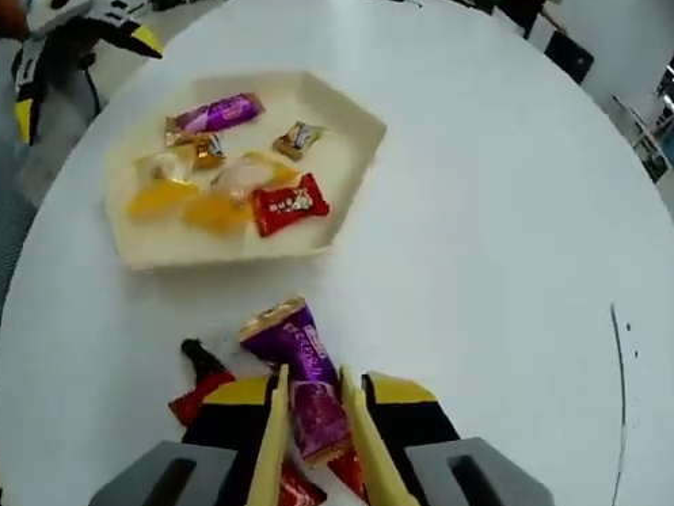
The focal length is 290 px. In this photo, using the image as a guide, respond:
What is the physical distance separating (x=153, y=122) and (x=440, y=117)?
28.5 cm

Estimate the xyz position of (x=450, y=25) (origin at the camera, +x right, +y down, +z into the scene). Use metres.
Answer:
(0.328, -0.629, 0.562)

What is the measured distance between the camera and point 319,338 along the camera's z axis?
0.152m

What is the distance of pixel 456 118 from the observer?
27.8 centimetres

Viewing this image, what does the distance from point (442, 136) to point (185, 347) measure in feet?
0.915

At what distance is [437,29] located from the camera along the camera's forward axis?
1.637ft

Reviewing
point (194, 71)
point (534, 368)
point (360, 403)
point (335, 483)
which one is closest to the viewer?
point (360, 403)

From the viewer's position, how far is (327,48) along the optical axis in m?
0.338

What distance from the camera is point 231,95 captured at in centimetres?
23.3

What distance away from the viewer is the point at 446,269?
0.598 feet

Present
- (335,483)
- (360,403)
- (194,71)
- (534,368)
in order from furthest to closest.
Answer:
1. (194,71)
2. (534,368)
3. (335,483)
4. (360,403)

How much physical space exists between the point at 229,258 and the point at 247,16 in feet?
1.906

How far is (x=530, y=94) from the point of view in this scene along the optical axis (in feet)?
1.263

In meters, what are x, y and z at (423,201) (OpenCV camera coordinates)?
(0.066, -0.039, 0.208)

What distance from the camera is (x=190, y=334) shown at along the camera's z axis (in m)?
0.143

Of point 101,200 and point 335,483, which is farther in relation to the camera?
point 101,200

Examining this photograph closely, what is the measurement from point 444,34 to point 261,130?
22.32 inches

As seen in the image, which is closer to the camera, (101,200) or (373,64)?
(101,200)

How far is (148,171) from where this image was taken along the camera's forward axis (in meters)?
0.166

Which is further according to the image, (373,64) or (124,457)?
(373,64)

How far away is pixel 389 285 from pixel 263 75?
0.220m

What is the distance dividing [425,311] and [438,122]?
20.6 cm

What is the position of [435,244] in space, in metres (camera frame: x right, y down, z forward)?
(0.069, -0.006, 0.191)
